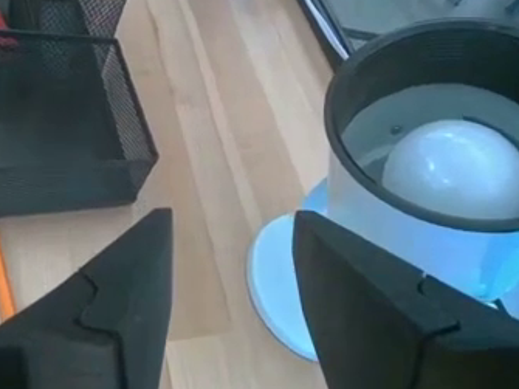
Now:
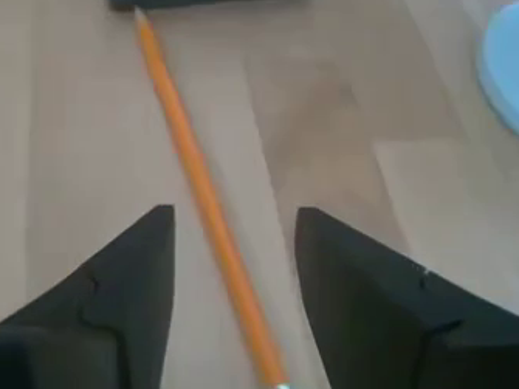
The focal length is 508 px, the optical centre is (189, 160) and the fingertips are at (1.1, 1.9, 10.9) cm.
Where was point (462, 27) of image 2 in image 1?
[242, 235]
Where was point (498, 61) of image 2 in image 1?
[260, 270]
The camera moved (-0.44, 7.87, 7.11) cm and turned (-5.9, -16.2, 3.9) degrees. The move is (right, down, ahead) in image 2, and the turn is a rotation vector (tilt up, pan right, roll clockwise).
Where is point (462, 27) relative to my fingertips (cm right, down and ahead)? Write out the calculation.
Match in image 1: (242, 235)
Lens distortion: small
With the camera's turn undone = (242, 235) rotated by (5.9, 16.2, -3.9) degrees = (398, 176)
Disparity in y = 176 - 27 = 149 px
Pixels from centre = 176 - 160 = 16 px
Depth = (focal length * move down - pixels from centre * move ahead) / disparity = (508 * 7.87 - 16 * 7.11) / 149 = (3997.96 - 113.76) / 149 = 3884.2 / 149 = 26.1 cm
Right of the camera: about 14.2 cm
Down from the camera: about -6.9 cm
Offset = (right, down, depth) - fingertips = (14.2, -6.9, 26.1) - (1.1, 1.9, 10.9) = (13.1, -8.8, 15.2) cm
Is that point where the fingertips would close? no
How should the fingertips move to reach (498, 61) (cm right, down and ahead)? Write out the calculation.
Match in image 1: (260, 270)
Lens distortion: small
With the camera's turn undone = (260, 270) rotated by (5.9, 16.2, -3.9) degrees = (420, 212)
Disparity in y = 212 - 61 = 151 px
Pixels from centre = 212 - 160 = 52 px
Depth = (focal length * move down - pixels from centre * move ahead) / disparity = (508 * 7.87 - 52 * 7.11) / 151 = (3997.96 - 369.72) / 151 = 3628.24 / 151 = 24.0 cm
Right of the camera: about 14.8 cm
Down from the camera: about -4.7 cm
Offset = (right, down, depth) - fingertips = (14.8, -4.7, 24.0) - (1.1, 1.9, 10.9) = (13.7, -6.6, 13.1) cm
Is that point where the fingertips would close? no
